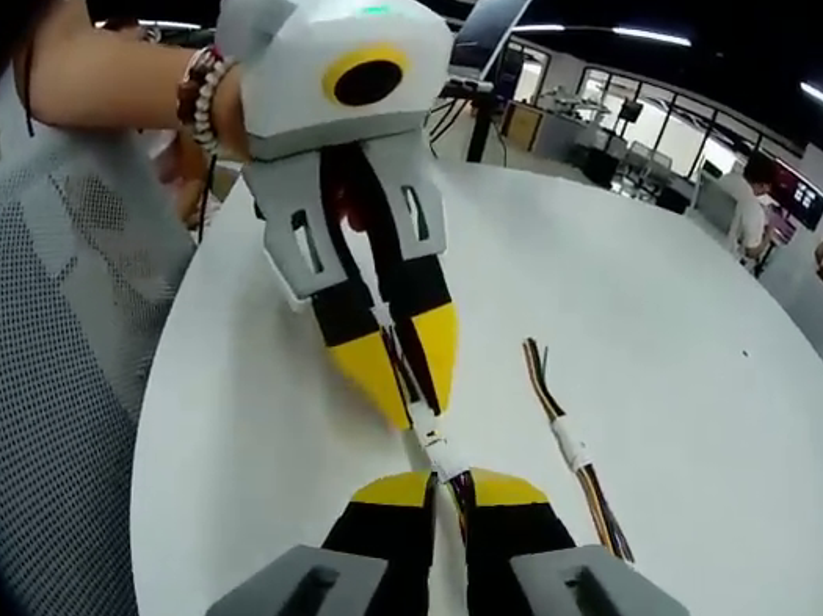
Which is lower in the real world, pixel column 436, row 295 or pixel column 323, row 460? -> Pixel column 323, row 460
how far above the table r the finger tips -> 3.0 centimetres
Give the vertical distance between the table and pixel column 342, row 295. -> 6.9 centimetres
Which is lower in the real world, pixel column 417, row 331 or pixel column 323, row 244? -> Pixel column 417, row 331
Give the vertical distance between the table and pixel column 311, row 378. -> 0.0 centimetres
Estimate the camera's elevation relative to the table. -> 15.4 centimetres
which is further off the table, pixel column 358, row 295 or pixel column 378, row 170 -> Pixel column 378, row 170
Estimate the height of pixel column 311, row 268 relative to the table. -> 7.7 centimetres
